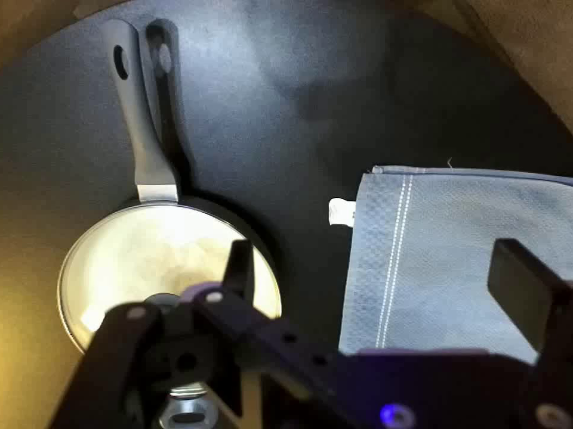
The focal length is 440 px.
* **the pan handle at (137,113) camera depth:** 47.2 centimeters
* **Distance (the spot at pixel (470,64), the spot at pixel (397,210)):** 18.9 centimeters
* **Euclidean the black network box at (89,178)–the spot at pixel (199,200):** Not in view
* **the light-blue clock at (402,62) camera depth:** Not in the image
* **Euclidean the spot at pixel (486,170)–the spot at pixel (128,262):** 47.5 centimeters
